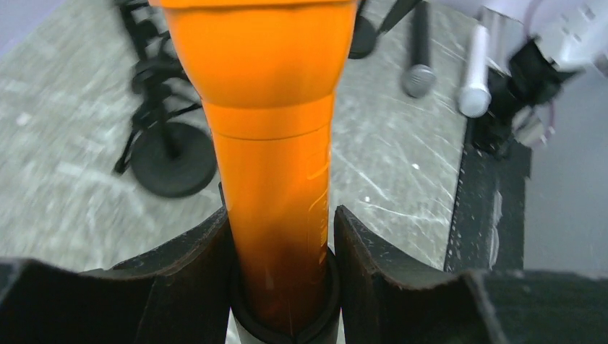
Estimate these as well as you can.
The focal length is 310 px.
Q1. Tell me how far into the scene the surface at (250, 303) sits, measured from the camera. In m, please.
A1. 0.111

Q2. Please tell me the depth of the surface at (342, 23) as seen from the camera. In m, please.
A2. 0.069

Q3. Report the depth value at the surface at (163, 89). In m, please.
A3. 0.287

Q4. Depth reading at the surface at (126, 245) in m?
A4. 0.379

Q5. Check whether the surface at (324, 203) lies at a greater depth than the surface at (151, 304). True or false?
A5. True

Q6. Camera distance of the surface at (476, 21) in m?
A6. 0.688

